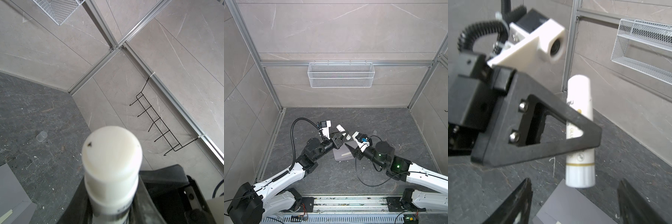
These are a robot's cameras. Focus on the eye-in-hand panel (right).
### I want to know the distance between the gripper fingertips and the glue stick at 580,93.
Around 0.070 metres.

